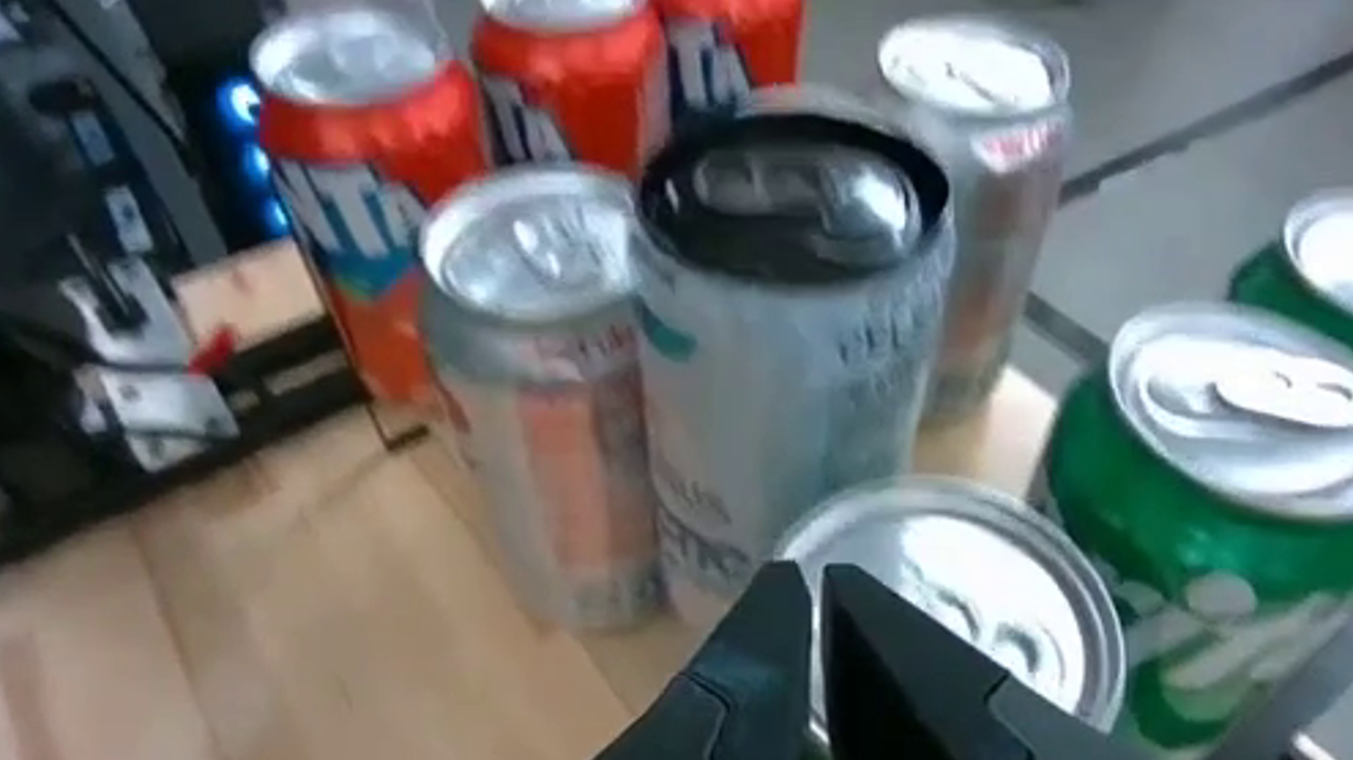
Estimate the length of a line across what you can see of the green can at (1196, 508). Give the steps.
Actual span ≈ 6.7 cm
Opposite edges: (1066, 397), (1336, 628)
Apparent span = sqrt((1336 - 1066)^2 + (628 - 397)^2) = 355 px
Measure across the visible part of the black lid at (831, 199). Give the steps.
Actual span ≈ 5.2 cm
Opposite edges: (638, 199), (947, 199)
Apparent span = 947 - 638 = 309 px
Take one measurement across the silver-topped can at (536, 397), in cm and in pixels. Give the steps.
Actual span ≈ 12.7 cm
Opposite edges: (520, 168), (552, 621)
Apparent span = sqrt((552 - 520)^2 + (621 - 168)^2) = 454 px
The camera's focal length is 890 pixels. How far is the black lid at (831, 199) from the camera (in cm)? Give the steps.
Depth = focal length * actual span / apparent span = 890 * 5.2 / 309 = 15.0 cm
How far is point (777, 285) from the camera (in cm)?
13.4
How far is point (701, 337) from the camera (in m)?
0.14
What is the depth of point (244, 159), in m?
1.70
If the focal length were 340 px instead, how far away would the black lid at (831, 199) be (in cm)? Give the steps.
Depth = focal length * actual span / apparent span = 340 * 5.2 / 309 = 5.7 cm
